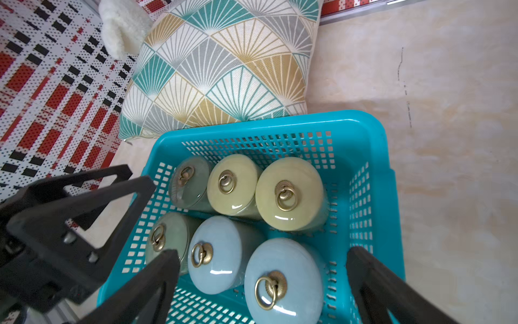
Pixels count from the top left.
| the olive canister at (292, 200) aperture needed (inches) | 3.2 |
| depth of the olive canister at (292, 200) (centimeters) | 19.5 |
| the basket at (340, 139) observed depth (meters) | 0.216 |
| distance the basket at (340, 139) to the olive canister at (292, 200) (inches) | 3.6 |
